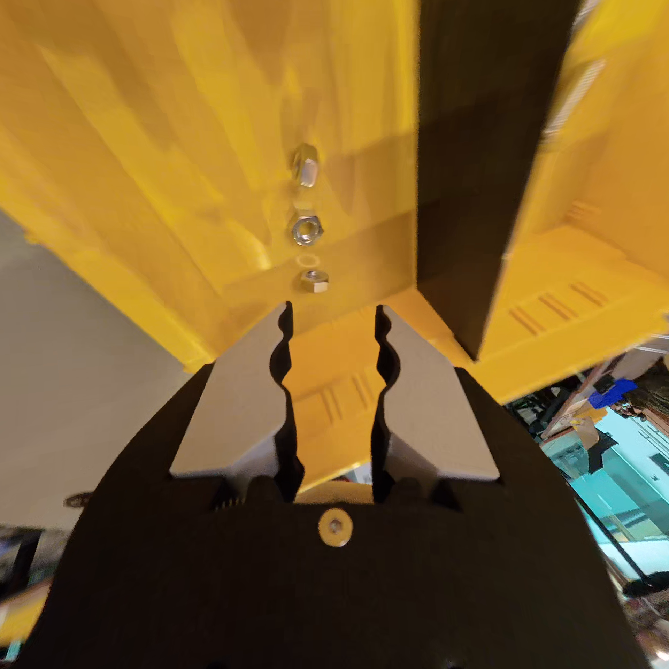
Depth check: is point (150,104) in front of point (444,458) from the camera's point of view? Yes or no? No.
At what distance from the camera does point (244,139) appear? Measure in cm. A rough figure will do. About 12 cm.
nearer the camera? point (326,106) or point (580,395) Point (326,106).
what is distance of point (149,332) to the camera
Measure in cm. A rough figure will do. About 12 cm.
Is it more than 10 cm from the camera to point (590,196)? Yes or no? Yes.
